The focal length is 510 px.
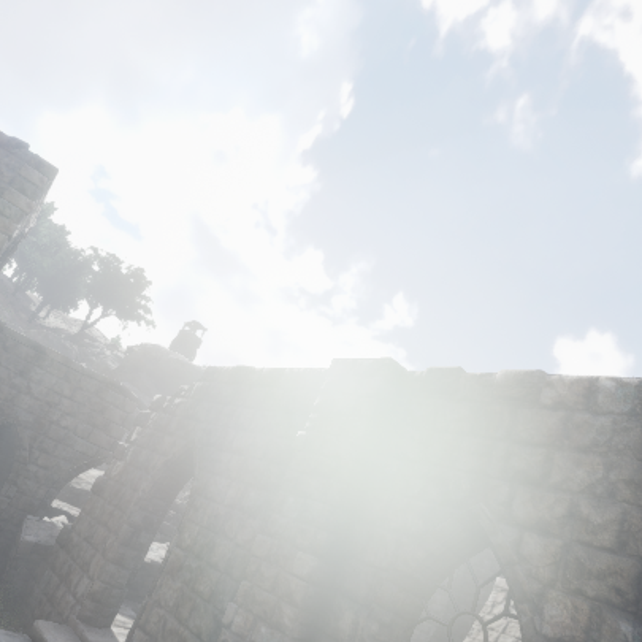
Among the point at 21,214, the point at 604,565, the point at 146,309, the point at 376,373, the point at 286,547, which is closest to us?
the point at 604,565

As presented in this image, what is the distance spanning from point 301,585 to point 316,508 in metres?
1.00

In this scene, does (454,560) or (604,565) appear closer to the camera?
(604,565)

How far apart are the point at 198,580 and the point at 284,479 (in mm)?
2461

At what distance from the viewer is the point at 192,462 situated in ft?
35.9

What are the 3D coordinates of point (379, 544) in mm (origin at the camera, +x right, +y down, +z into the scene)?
(749, 2907, 6521)

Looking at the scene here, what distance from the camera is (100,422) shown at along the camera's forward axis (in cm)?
1569

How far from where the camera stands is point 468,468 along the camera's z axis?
6304 millimetres

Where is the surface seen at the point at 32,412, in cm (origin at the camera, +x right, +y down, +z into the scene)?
(-855, 276, 1463)

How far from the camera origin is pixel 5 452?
16.7m

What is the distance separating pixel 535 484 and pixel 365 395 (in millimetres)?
2716

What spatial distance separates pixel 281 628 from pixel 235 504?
2738 mm

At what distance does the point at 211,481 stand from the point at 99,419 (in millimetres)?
7776

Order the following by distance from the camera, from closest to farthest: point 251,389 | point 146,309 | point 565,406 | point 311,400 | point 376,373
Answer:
point 565,406 → point 376,373 → point 311,400 → point 251,389 → point 146,309

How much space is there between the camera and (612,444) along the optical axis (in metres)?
5.38

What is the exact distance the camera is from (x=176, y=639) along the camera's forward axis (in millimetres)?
7934

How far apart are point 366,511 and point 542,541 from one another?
93.1 inches

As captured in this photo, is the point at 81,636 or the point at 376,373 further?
the point at 81,636

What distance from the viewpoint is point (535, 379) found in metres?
6.35

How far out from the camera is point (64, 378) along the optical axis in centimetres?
1524

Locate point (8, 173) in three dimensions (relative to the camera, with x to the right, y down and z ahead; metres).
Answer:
(-8.79, -4.10, 14.04)

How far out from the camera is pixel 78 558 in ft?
37.0

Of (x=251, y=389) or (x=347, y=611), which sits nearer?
(x=347, y=611)
